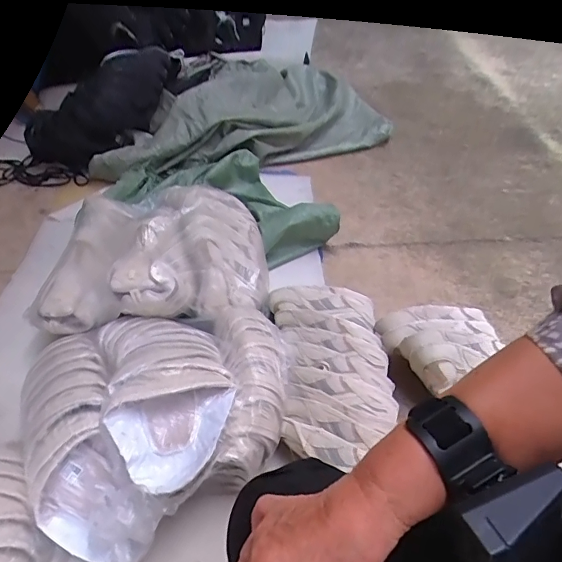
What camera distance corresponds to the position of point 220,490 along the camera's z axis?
28.57 inches

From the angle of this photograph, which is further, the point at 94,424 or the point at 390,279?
the point at 390,279

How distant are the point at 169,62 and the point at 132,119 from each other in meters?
0.240

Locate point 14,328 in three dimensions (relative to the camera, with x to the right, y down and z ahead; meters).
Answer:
(-0.604, 0.108, 1.010)

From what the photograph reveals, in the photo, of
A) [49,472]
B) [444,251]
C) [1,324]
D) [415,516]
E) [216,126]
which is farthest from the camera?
[216,126]

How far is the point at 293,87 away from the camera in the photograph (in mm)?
1825

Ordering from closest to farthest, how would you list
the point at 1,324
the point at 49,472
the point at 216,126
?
the point at 49,472, the point at 1,324, the point at 216,126

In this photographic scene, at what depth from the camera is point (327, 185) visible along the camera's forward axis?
144.7 centimetres

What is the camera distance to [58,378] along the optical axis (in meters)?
0.742

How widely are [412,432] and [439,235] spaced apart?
106.8cm

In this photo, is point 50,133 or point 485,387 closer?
point 485,387

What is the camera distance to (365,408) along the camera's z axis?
720 mm

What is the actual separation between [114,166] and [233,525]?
1209 millimetres

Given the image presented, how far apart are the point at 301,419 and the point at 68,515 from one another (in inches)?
14.95

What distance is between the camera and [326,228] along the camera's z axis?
3.748ft

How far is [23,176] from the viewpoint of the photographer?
58.22 inches

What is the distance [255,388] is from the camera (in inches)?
27.70

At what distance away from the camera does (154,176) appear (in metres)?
1.391

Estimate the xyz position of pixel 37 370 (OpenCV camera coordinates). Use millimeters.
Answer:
(-426, 157, 779)

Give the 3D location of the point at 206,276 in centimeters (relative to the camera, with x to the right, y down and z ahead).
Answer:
(-15.0, -1.0, 89.0)

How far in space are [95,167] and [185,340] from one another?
0.860m

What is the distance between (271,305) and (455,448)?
0.713 metres

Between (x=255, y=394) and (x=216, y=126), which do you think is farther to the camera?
(x=216, y=126)
